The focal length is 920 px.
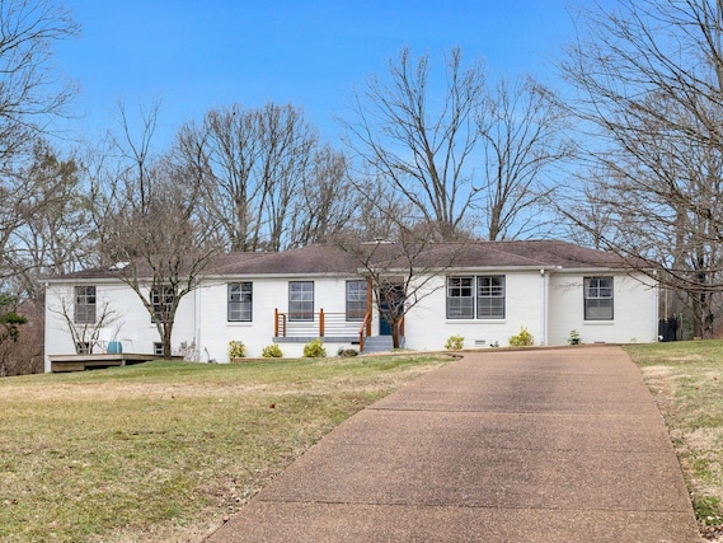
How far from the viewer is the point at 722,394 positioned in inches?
418

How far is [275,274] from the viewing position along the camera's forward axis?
30342 millimetres

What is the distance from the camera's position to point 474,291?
1146 inches

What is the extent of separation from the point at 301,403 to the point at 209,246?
58.5ft

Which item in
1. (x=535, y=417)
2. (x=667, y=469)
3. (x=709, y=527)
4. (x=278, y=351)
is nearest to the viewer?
(x=709, y=527)

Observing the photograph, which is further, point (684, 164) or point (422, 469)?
point (684, 164)

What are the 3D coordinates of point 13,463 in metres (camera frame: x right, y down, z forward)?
(-2.82, 1.56, 7.44)

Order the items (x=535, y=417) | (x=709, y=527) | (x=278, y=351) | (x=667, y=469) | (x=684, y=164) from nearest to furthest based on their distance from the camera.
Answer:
1. (x=709, y=527)
2. (x=667, y=469)
3. (x=535, y=417)
4. (x=684, y=164)
5. (x=278, y=351)

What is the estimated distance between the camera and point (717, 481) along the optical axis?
7.02 meters

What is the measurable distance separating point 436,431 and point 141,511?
348 centimetres

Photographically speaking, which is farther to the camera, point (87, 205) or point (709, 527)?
point (87, 205)

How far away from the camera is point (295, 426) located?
9.24 meters

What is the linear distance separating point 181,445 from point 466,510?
9.43 ft

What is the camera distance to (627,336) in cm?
2926

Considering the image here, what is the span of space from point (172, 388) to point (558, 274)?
18.6m

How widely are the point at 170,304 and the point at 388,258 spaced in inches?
275

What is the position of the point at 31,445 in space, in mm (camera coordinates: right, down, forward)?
(-2941, 1550, 8171)

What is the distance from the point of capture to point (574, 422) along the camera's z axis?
30.9 ft

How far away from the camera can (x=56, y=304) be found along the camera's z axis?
33523 millimetres

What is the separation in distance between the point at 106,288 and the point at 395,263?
36.0 feet

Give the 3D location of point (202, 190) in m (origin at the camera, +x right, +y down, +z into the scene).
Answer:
(-7.15, -3.66, 41.25)

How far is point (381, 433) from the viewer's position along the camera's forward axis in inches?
353

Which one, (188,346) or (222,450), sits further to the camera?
(188,346)
